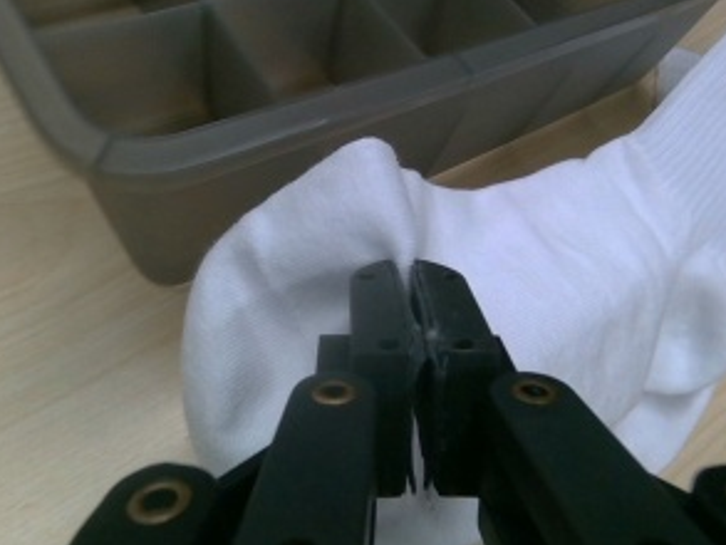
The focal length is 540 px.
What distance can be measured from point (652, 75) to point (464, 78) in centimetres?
22.2

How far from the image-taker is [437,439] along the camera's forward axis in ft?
0.256

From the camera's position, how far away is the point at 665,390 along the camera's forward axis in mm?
197

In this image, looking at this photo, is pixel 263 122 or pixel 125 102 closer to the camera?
pixel 263 122

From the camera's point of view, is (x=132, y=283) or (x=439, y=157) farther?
(x=439, y=157)

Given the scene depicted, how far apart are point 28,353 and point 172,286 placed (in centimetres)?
4.7

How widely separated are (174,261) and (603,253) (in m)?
0.131

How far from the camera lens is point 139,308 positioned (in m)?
0.175

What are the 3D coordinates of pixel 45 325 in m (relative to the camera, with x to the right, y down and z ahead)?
(-0.099, 0.017, 0.165)

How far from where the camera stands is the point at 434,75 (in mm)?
141

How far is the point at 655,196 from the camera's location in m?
0.184

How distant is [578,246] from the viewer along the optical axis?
0.535ft

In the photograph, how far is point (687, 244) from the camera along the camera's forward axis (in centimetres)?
18.5

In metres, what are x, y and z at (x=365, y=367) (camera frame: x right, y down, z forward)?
(0.000, 0.013, 0.076)

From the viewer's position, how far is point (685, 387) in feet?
0.646

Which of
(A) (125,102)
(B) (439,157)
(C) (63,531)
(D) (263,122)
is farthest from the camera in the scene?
(B) (439,157)

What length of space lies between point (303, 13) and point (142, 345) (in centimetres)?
13.7
